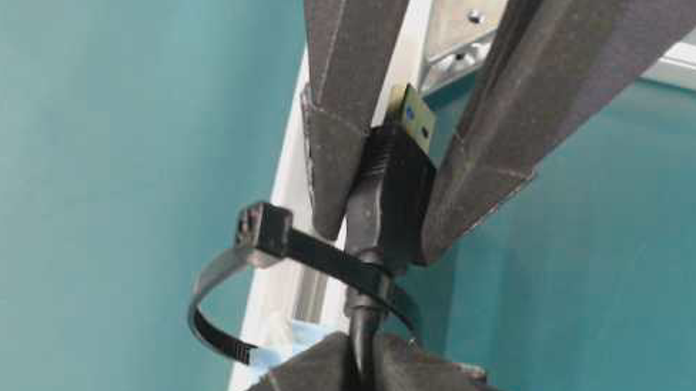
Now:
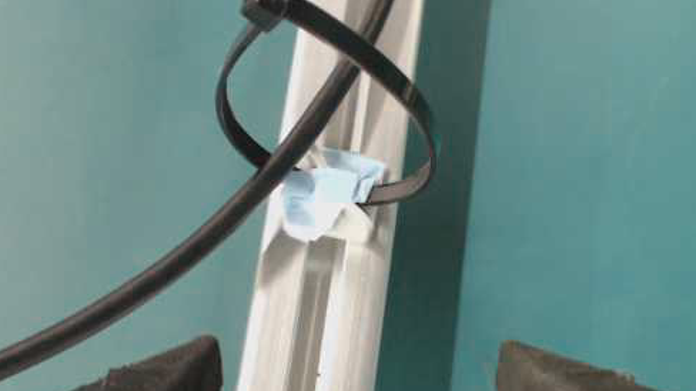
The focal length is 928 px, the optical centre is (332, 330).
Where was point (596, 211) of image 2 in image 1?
[569, 386]
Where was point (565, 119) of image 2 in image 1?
[540, 286]
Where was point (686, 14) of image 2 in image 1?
[665, 184]
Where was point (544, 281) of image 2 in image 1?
out of view
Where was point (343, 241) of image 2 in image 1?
out of view
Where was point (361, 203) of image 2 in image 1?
hidden
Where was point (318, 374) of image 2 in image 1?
out of view
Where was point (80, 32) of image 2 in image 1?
[44, 165]
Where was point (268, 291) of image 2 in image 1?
out of view
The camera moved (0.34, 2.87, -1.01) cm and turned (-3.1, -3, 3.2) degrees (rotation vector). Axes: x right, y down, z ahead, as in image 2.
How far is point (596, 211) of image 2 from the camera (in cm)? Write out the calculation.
Same point in image 1: (569, 386)
Lens distortion: small
Corrected for the turn = (569, 386) rotated by (3.1, 3, -3.2) degrees = (623, 321)
Shift in y = 321 - 211 = 110 px
Pixels from centre = 321 - 330 = -9 px
Depth = (focal length * move down - pixels from centre * move ahead) / shift = (928 * 2.87 - (-9) * (-1.01)) / 110 = (2663.36 - 9.09) / 110 = 2654.27 / 110 = 24.1 cm
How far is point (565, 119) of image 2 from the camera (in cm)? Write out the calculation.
Same point in image 1: (540, 286)
Lens distortion: small
Corrected for the turn = (540, 286) rotated by (3.1, 3, -3.2) degrees = (588, 221)
Shift in y = 221 - 119 = 102 px
Pixels from centre = 221 - 330 = -109 px
Depth = (focal length * move down - pixels from centre * move ahead) / shift = (928 * 2.87 - (-109) * (-1.01)) / 102 = (2663.36 - 110.09) / 102 = 2553.27 / 102 = 25.0 cm
